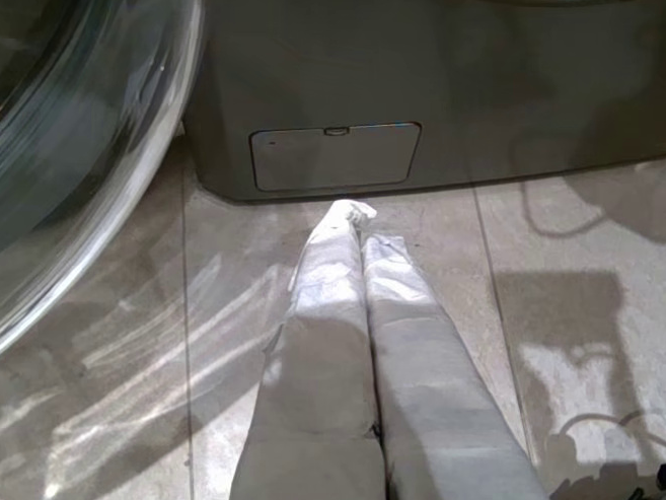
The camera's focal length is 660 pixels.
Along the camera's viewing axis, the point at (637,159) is 80 centimetres out.
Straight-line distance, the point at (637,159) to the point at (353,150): 36 centimetres.
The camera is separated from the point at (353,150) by 67 centimetres.
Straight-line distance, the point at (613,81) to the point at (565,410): 32 centimetres.
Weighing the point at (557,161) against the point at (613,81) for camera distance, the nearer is the point at (613,81).
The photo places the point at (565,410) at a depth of 68 centimetres.
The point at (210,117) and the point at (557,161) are 40 centimetres apart.
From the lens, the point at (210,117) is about 60 centimetres away.
